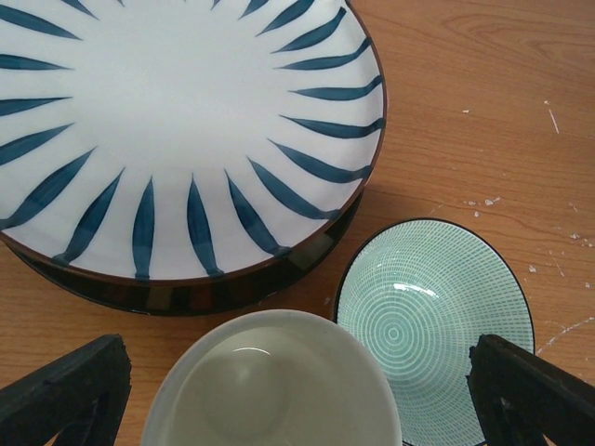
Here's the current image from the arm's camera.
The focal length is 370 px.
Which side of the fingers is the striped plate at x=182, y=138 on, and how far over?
Approximately 5.4cm to the left.
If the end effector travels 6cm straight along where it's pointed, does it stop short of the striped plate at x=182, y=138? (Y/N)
Y
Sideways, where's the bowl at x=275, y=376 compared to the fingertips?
1.3cm to the left, roughly.
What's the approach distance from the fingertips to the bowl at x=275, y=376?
8.1cm from the fingertips.
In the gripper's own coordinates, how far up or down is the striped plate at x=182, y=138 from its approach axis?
Roughly 3.7cm up.
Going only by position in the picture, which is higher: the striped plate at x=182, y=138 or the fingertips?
The striped plate at x=182, y=138 is higher in the picture.
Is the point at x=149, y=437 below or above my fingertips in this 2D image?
The point at x=149, y=437 appears below the fingertips in the 2D image.
